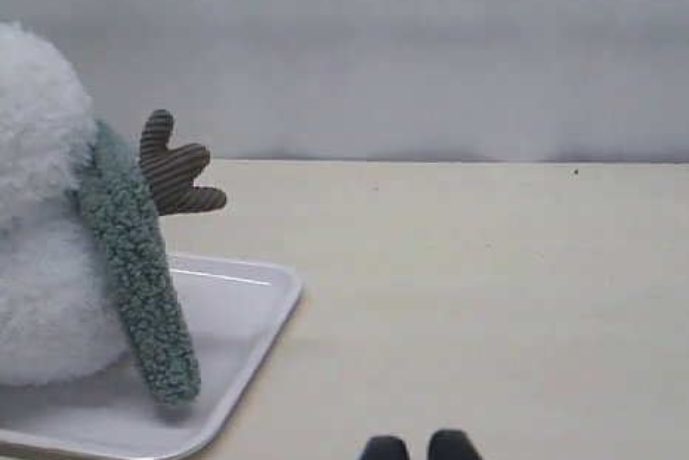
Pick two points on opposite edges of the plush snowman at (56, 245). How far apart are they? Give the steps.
Actual size: about 16.1 cm
Endpoints: (42, 383), (75, 73)
Size in the image = sqrt((75 - 42)^2 + (383 - 73)^2) = 312 px
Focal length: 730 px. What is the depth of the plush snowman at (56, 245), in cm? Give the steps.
Depth = focal length * actual size / size in the image = 730 * 16.1 / 312 = 37.7 cm
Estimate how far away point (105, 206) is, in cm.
35.5
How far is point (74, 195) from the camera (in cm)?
36.0
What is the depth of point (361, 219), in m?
0.596
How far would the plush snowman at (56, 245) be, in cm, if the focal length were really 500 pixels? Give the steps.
Depth = focal length * actual size / size in the image = 500 * 16.1 / 312 = 25.8 cm
